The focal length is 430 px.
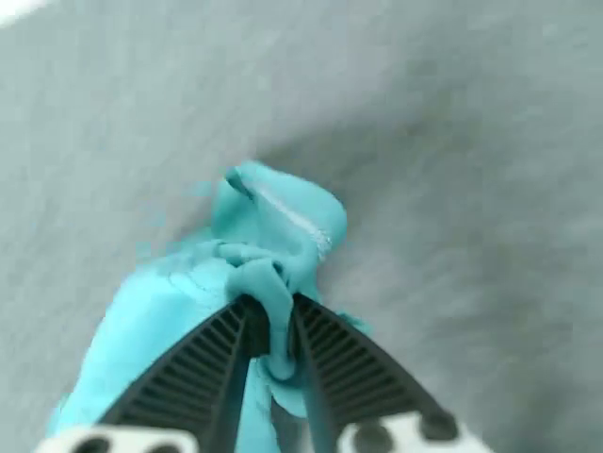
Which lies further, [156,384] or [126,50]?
[126,50]

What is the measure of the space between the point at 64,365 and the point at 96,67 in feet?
0.67

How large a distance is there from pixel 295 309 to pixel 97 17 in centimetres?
25.3

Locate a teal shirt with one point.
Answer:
(278, 231)

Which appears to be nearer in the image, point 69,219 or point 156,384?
point 156,384

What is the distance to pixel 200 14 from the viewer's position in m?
0.27

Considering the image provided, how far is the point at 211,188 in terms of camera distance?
10.90 inches

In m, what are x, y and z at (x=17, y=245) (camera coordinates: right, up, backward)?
(-0.190, -0.016, -0.297)

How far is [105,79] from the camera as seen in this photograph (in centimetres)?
28.5

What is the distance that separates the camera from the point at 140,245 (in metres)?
0.29

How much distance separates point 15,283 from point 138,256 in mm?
93

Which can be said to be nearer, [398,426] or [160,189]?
[398,426]

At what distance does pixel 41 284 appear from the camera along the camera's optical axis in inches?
11.62

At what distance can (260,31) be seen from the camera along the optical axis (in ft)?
0.89

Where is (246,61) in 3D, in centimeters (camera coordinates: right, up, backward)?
(-3.0, 10.2, -27.4)

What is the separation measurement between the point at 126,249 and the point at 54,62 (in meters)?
0.13

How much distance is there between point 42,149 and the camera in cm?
29.3

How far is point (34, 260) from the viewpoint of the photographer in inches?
11.66
